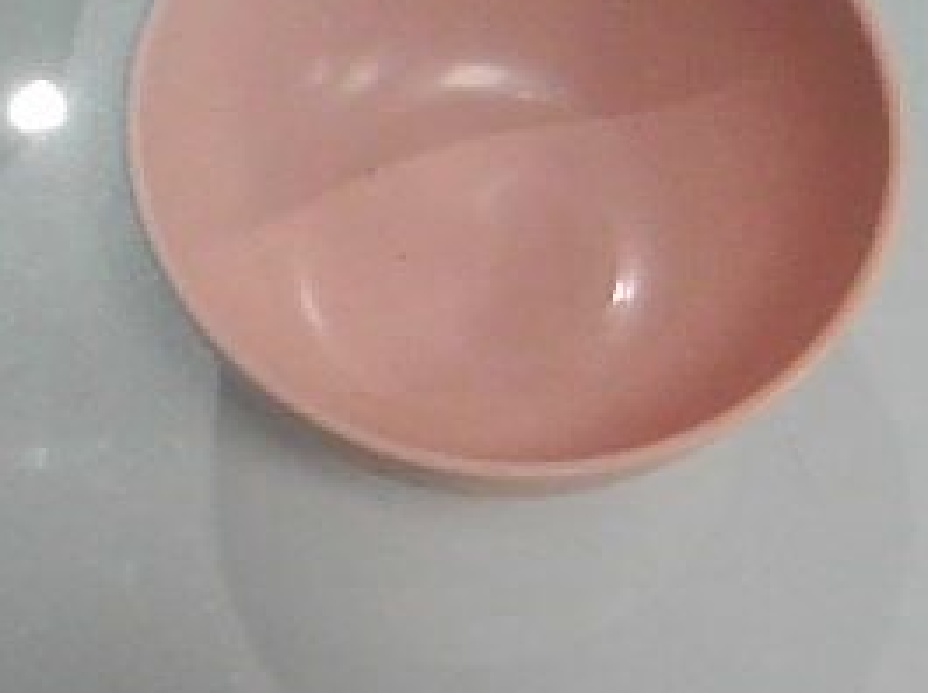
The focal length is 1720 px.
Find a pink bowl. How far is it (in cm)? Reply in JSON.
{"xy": [513, 103], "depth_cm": 35.5}
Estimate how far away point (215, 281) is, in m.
0.310
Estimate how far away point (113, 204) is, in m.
0.361
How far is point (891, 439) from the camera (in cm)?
34.5
